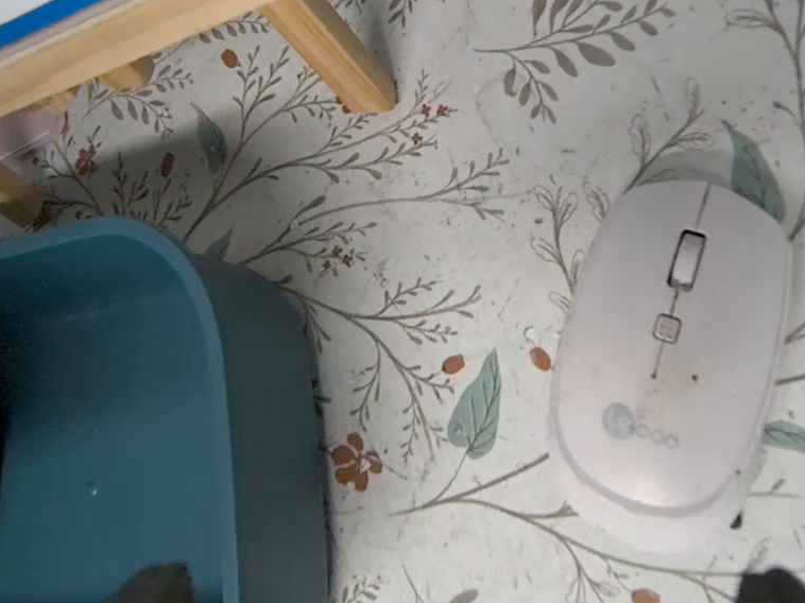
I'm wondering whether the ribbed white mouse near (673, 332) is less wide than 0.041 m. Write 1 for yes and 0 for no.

0

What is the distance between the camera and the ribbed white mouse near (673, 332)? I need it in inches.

7.7

